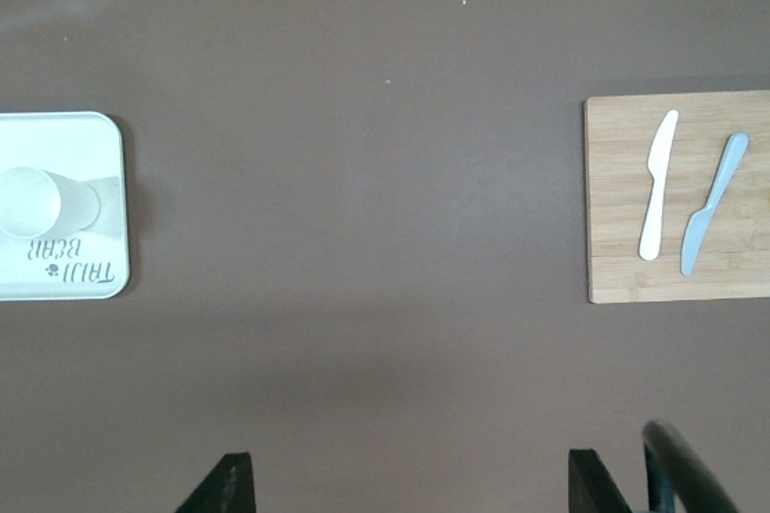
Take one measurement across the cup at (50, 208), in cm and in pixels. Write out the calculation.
Physical size ≈ 6.6 cm
Edges: (50, 173), (50, 235)
Size in the image = 235 - 173 = 62 px
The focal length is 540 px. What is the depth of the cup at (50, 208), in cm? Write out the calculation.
Depth = focal length · physical size / size in the image = 540 · 6.6 / 62 = 57.5 cm
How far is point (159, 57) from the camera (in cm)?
62.5
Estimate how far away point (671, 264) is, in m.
0.620
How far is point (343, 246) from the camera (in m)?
0.636
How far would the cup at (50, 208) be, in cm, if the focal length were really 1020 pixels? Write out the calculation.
Depth = focal length · physical size / size in the image = 1020 · 6.6 / 62 = 108.6 cm
